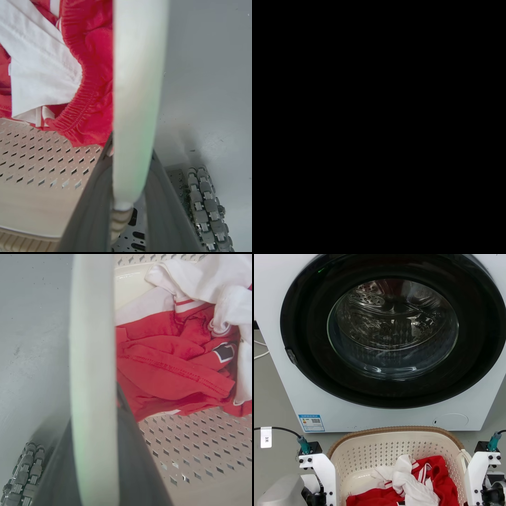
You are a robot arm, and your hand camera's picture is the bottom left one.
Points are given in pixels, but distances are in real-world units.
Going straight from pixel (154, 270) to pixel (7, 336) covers 19.5 cm.
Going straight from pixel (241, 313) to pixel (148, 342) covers 10.3 cm.
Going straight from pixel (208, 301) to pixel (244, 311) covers 3.9 cm.
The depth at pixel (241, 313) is 19.2 cm.
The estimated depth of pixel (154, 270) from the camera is 20.5 cm.
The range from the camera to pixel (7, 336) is 18.9 cm.
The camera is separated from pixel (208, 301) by 19.6 cm.
